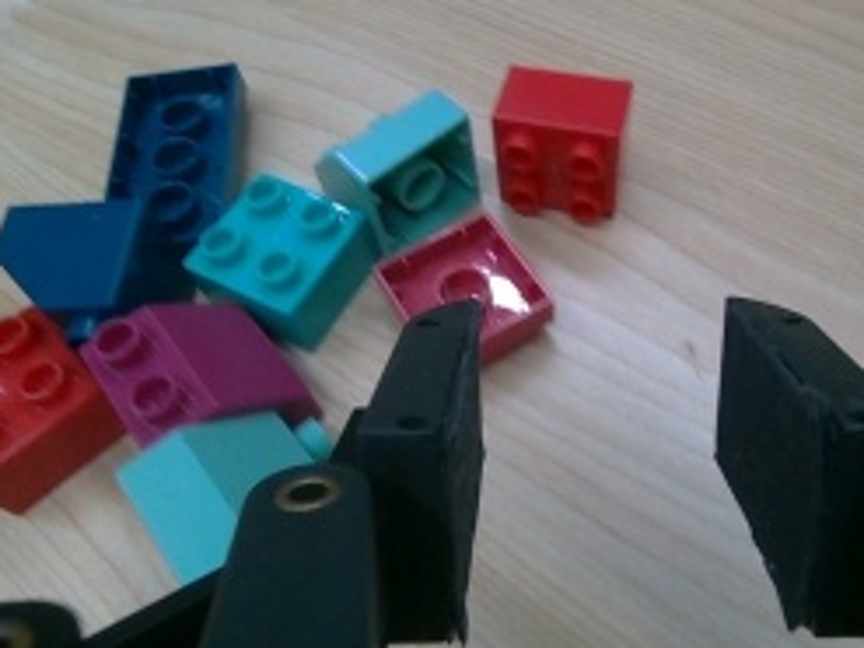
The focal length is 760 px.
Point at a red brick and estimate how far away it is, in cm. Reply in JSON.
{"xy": [564, 141], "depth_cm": 18.1}
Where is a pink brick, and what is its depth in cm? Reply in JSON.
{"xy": [470, 281], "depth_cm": 18.3}
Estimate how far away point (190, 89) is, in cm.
22.1
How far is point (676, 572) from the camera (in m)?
0.155
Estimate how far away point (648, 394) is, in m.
0.176
